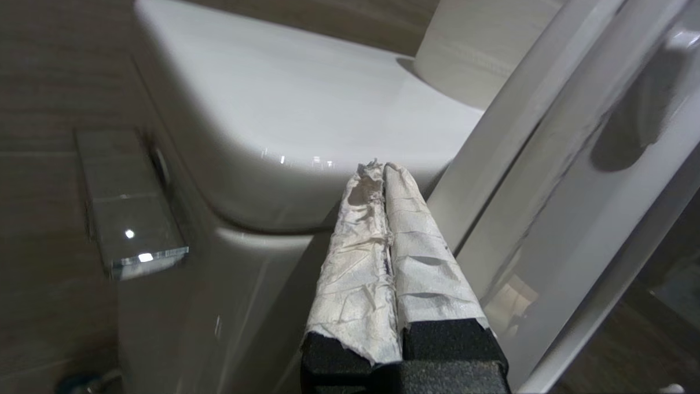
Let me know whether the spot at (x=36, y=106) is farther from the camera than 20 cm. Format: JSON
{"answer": true}
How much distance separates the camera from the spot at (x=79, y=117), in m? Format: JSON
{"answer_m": 0.329}
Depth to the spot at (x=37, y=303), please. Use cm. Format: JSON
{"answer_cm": 41.8}
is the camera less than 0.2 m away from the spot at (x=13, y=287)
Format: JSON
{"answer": false}
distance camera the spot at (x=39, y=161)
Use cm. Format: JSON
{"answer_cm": 33.1}
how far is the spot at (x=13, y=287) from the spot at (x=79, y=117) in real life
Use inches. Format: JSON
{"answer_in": 8.3}
